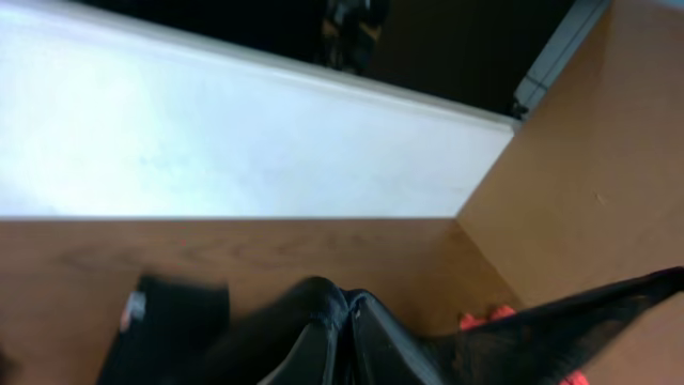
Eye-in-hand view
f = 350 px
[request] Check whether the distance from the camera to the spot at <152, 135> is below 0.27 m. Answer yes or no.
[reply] no
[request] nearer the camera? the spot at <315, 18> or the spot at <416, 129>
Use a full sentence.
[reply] Weighing the spot at <315, 18> against the spot at <416, 129> for camera distance, the nearer is the spot at <315, 18>.
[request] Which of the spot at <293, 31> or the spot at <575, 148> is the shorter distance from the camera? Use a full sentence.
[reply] Looking at the spot at <293, 31> and the spot at <575, 148>, what sits nearer the lens is the spot at <293, 31>.
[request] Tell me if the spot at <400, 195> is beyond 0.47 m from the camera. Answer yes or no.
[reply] yes
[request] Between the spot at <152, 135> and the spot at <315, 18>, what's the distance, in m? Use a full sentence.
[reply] The actual distance between the spot at <152, 135> and the spot at <315, 18> is close to 0.381 m.
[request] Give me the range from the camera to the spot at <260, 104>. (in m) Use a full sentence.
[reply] From the lens, the spot at <260, 104> is about 0.657 m away.
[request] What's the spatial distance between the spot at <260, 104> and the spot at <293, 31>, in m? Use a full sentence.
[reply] The spot at <293, 31> lies at a distance from the spot at <260, 104> of about 0.161 m.
